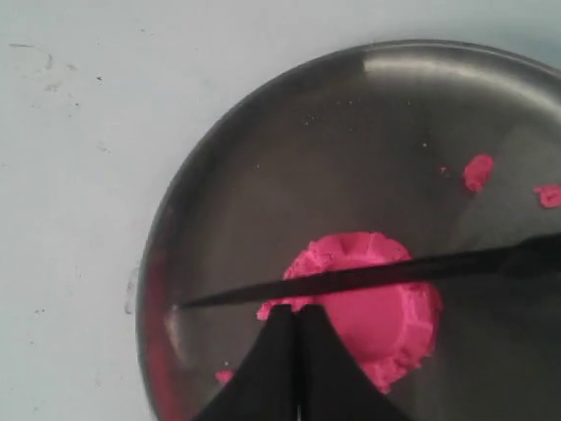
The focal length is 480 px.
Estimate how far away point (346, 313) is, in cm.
20.5
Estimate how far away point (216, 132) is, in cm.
24.5
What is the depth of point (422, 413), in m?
0.21
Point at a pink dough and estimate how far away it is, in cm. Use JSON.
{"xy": [478, 170], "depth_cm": 24.3}
